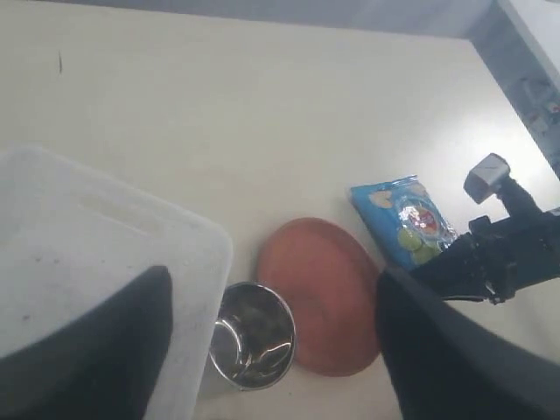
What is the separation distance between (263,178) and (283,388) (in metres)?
0.200

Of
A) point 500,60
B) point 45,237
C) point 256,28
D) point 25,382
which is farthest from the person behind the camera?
point 500,60

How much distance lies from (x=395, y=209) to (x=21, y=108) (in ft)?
1.228

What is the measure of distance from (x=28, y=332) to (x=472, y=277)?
1.112ft

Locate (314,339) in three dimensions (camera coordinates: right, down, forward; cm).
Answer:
(3.2, 13.5, 39.2)

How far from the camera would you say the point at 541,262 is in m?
0.339

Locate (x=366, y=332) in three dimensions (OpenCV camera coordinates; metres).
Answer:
(0.085, 0.138, 0.423)

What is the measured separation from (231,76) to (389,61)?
1.061ft

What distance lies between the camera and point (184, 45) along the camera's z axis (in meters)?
0.487

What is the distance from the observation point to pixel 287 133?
50.3 centimetres

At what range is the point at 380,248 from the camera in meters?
0.482

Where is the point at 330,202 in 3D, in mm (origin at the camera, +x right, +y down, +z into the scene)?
(58, 13, 487)

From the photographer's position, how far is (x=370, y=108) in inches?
24.25

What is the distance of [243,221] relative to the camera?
415 mm

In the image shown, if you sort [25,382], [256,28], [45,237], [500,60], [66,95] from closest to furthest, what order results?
[25,382] → [45,237] → [66,95] → [256,28] → [500,60]

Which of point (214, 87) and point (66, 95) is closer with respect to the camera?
point (66, 95)

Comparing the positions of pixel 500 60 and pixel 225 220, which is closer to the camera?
pixel 225 220

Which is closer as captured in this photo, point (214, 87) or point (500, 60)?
point (214, 87)

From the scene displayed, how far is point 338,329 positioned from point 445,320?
13.38 inches

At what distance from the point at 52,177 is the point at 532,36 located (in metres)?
1.259

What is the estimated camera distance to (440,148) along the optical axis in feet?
2.165

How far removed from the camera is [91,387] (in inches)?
2.75

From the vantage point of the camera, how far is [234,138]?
45.9 centimetres
